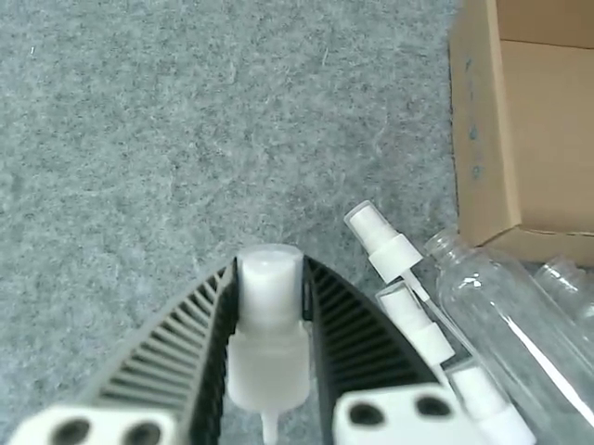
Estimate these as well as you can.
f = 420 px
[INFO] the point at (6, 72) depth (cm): 28
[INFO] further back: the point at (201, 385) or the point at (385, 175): point at (385, 175)
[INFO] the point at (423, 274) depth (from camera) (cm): 23
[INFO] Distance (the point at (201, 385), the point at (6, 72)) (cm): 30
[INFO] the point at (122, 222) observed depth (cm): 24
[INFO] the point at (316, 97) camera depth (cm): 28
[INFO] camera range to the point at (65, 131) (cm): 26
